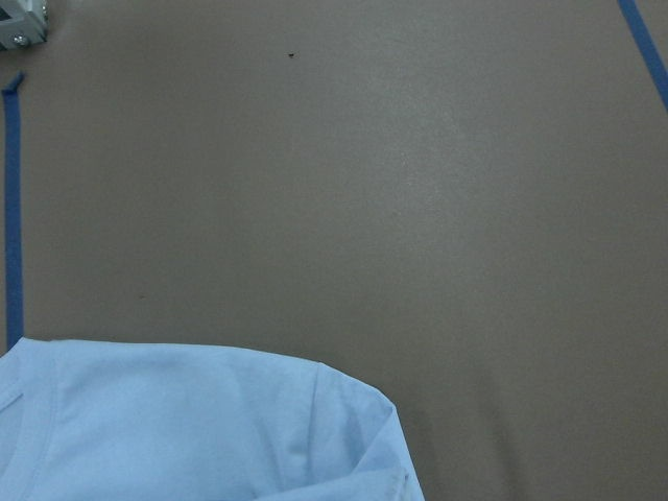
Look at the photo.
Q: What depth does the camera see pixel (122, 140) at? Report lengths in inches. No need to be exact. Return JSON.
A: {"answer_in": 12}
Q: What's the z-distance of pixel (218, 463) from the camera? Report lengths in inches. No need to be exact. Return JSON.
A: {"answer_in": 10}
Q: Distance of pixel (122, 140) relative to pixel (56, 212)? Report lengths in inches. No need to be exact. Return JSON.
A: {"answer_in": 2}
Q: Depth to pixel (18, 177), please. Report lengths in inches. No need to be exact. Return JSON.
A: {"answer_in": 12}
